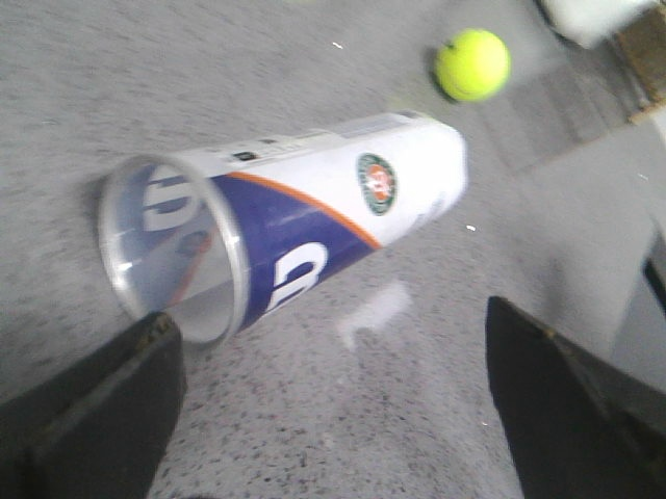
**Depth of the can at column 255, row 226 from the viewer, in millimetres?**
173 millimetres

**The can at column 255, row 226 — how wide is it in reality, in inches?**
2.7 inches

